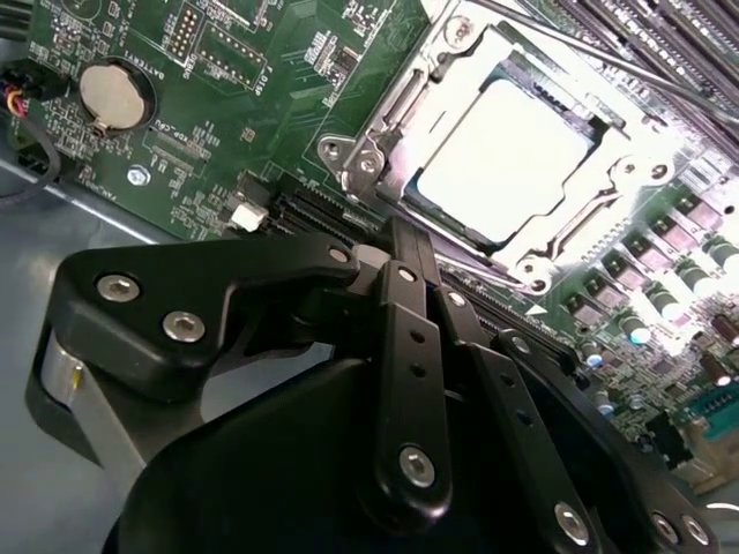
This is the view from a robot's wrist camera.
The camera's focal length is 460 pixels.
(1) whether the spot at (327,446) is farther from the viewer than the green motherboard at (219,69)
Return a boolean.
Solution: False
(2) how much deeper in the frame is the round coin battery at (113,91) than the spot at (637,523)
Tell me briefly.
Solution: About 6.2cm further away.
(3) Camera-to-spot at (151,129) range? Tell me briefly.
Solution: Somewhere near 15.3cm.
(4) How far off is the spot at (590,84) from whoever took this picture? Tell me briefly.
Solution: It's 13.6cm away.
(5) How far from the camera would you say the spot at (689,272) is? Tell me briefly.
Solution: 16.9cm from the camera.
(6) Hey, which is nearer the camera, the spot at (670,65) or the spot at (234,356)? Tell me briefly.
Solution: Pretty sure it's the spot at (234,356).
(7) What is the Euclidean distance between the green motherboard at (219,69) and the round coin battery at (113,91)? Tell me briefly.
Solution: 3.4cm
